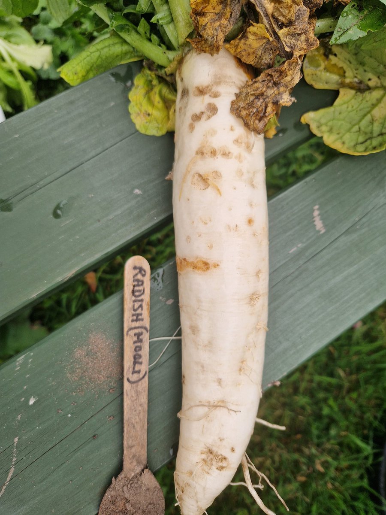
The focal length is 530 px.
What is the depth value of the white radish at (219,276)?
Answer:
25.9 cm
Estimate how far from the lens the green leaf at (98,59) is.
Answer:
27.6 cm
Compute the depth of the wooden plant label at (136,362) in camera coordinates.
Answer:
28.6 cm
